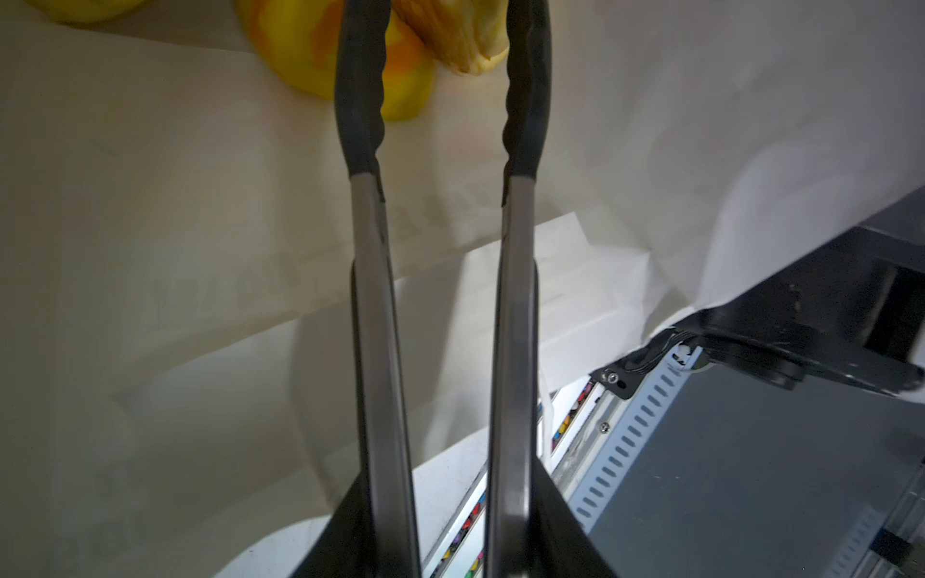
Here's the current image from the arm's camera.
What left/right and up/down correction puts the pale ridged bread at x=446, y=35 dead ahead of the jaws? 0.1 centimeters to the left, 11.5 centimeters up
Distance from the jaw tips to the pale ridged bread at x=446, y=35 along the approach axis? around 11.1 centimeters
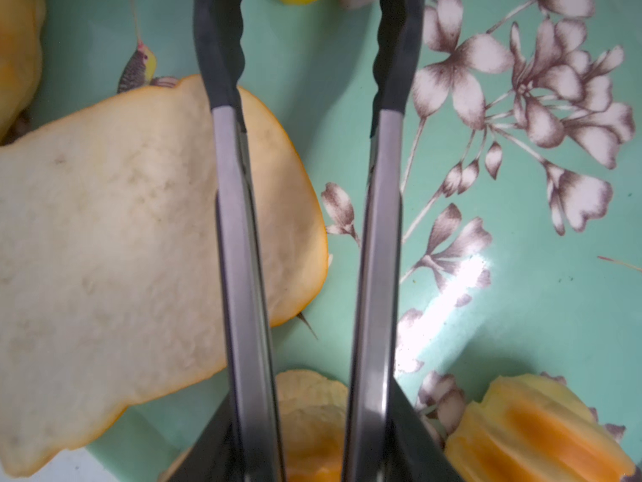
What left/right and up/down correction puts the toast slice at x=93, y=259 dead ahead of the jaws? 8.4 centimeters to the left, 2.7 centimeters up
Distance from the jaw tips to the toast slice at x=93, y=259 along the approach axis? around 3.1 centimeters
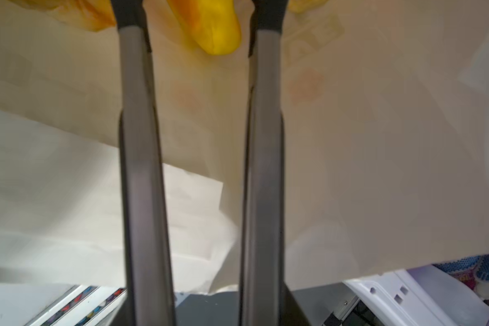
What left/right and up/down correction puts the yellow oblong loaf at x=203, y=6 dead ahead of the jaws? 0.2 centimeters to the left, 7.1 centimeters up
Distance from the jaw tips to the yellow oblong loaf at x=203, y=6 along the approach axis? around 13.4 centimeters
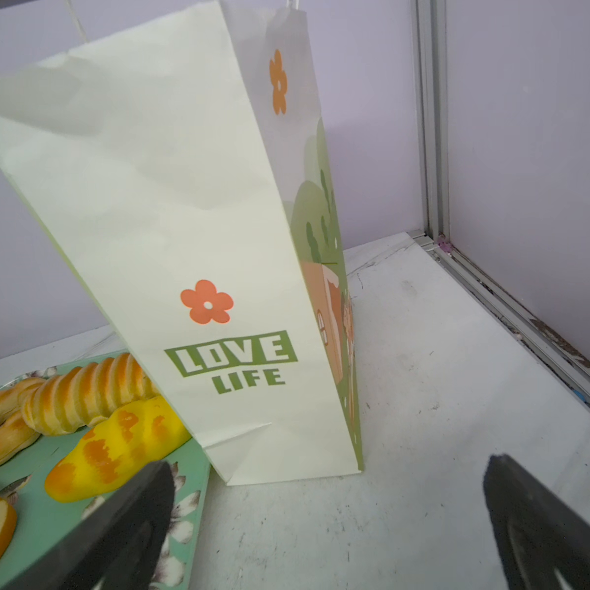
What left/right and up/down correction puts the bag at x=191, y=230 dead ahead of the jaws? 5.8 centimeters to the left, 4.1 centimeters up
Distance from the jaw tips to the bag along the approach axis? around 8.2 centimeters
